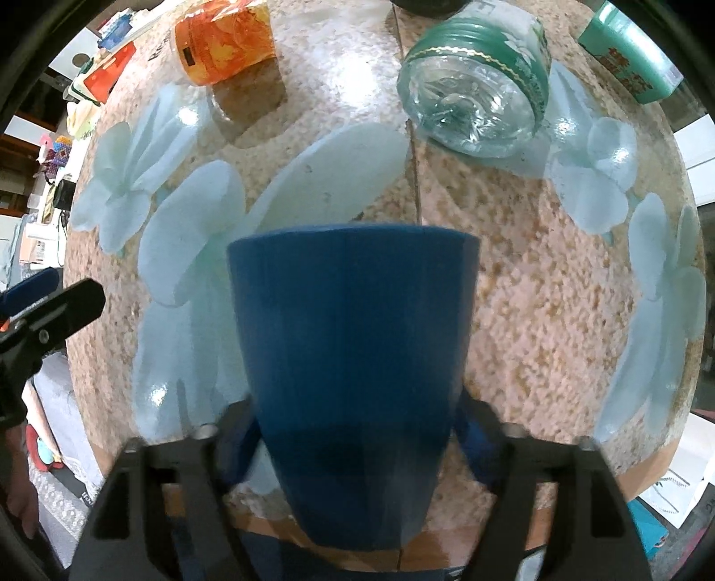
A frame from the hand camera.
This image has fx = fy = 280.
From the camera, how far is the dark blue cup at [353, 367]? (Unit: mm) Close to 56 millimeters.
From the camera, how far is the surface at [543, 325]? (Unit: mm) Close to 120 millimeters.
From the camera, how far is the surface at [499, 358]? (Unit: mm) Close to 122 millimeters.
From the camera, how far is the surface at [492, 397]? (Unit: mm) Close to 123 millimeters.
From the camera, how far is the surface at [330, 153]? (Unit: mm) Close to 125 millimeters.
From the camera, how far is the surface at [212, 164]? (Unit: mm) Close to 131 millimeters.
